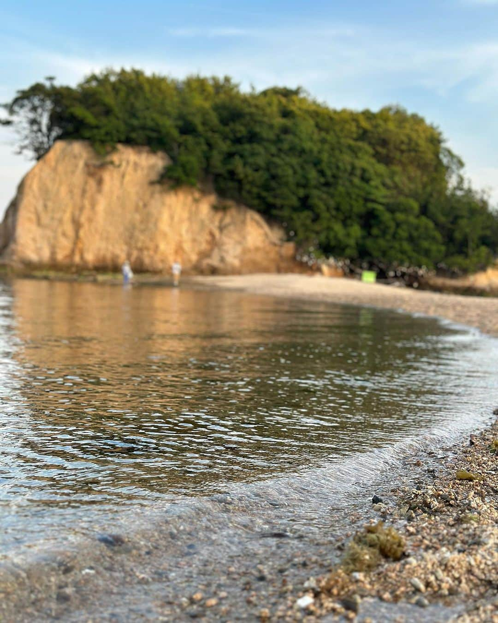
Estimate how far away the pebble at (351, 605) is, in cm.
267.4
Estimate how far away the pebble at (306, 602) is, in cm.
270.7
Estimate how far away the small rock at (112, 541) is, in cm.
332.0
